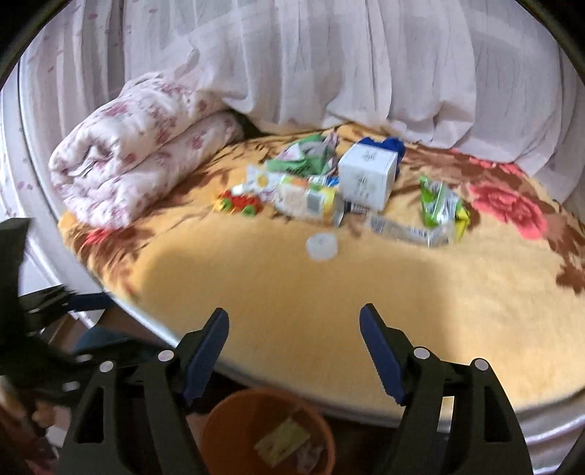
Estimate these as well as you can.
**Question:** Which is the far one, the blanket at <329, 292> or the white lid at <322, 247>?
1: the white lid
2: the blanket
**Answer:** 1: the white lid

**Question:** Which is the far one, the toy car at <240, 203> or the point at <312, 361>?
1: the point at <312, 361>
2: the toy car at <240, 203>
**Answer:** 2: the toy car at <240, 203>

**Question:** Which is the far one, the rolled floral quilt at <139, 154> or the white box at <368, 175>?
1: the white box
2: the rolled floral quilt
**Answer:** 2: the rolled floral quilt

